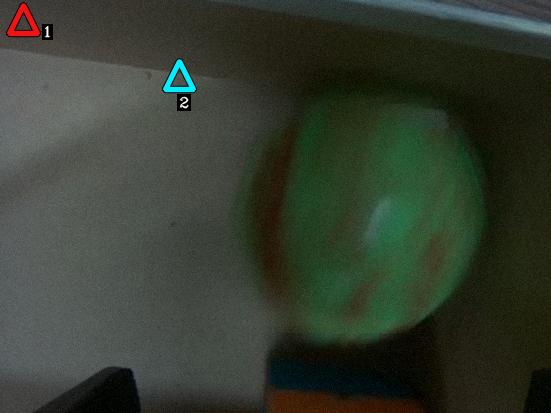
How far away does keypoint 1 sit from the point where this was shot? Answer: 13.0 cm.
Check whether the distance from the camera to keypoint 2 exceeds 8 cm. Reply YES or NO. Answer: YES.
